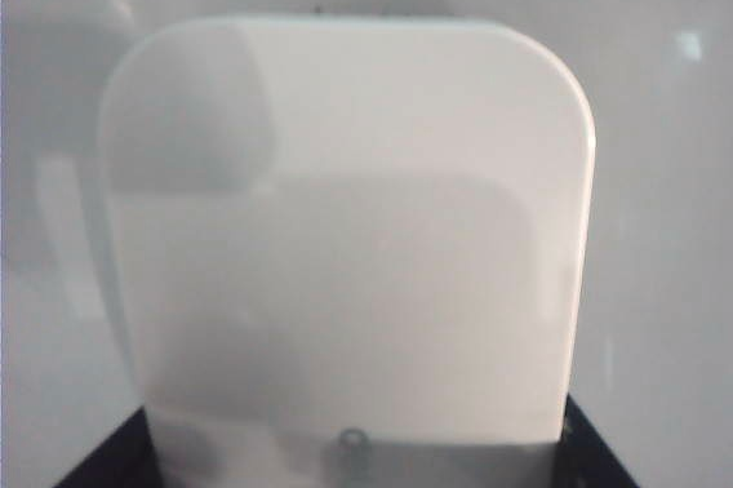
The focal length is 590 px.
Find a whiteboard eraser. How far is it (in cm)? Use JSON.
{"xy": [349, 230], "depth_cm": 7.9}
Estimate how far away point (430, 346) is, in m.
0.083
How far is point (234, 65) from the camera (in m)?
0.073
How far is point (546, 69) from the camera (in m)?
0.075
